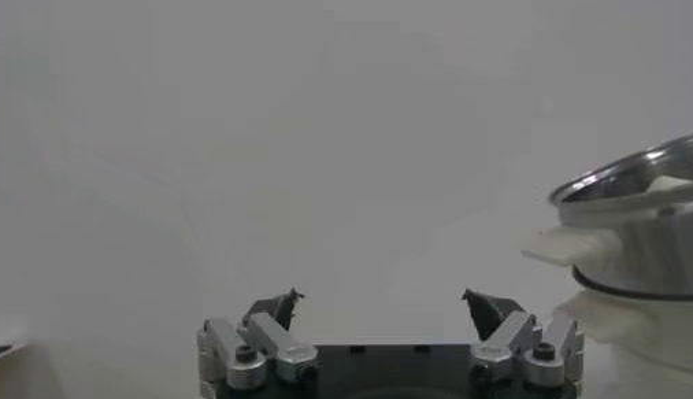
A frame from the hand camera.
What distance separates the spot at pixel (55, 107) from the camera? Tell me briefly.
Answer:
0.521 m.
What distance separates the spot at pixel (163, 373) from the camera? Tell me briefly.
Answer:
0.553 m.
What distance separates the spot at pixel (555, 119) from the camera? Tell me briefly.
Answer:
0.640 m.
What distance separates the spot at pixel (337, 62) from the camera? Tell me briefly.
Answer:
0.562 m.
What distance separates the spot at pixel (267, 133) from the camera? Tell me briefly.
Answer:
0.554 m.
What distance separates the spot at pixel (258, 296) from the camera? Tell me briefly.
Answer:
0.563 m.
